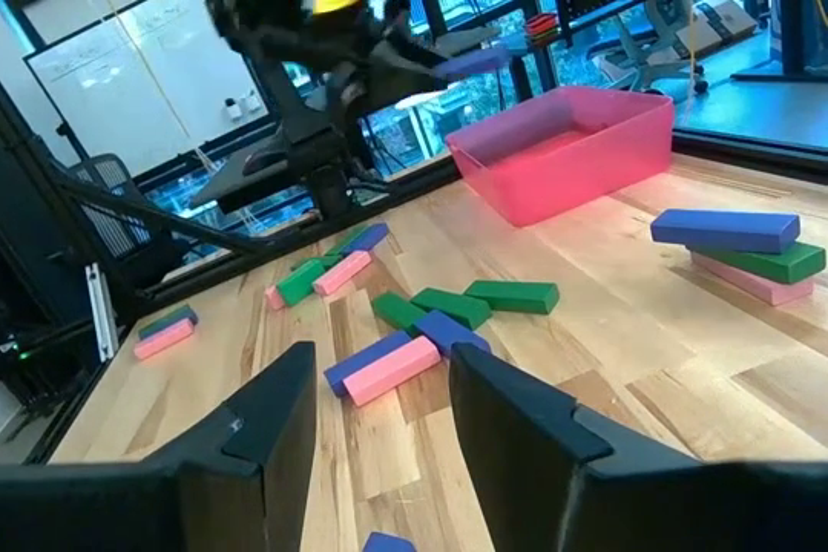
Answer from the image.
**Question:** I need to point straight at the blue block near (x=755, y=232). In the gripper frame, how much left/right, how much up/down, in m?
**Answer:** right 0.232m, down 0.024m

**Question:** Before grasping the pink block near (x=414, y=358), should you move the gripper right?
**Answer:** yes

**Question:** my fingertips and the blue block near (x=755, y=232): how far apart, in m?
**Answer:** 0.302m

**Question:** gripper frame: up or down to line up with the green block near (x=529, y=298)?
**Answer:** down

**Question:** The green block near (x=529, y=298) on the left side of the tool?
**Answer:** no

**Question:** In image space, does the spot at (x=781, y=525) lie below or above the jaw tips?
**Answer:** below

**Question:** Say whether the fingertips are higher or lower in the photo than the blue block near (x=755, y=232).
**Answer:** lower

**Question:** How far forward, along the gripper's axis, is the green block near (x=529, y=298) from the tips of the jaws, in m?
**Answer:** 0.260m

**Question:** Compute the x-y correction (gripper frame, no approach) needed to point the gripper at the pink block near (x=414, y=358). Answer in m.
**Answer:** right 0.039m, down 0.137m

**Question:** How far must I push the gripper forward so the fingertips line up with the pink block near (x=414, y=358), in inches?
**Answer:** 9.4in

